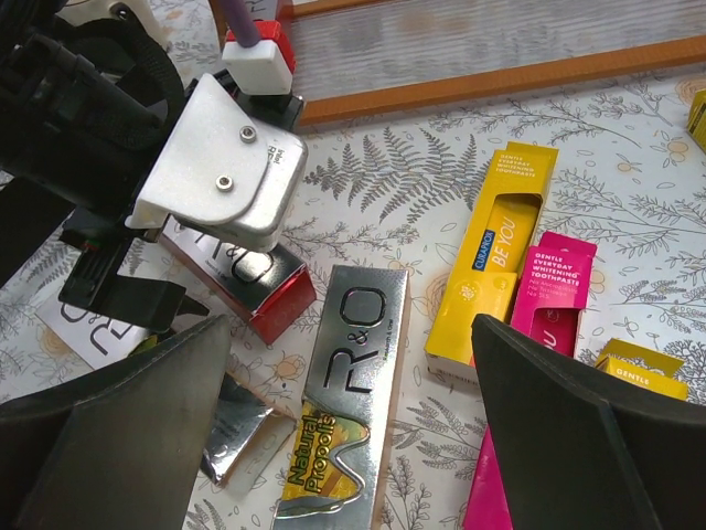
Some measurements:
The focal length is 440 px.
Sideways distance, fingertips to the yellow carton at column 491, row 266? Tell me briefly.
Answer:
From here, 8.4 cm right.
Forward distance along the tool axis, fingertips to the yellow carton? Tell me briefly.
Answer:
The yellow carton is 8.9 cm ahead.
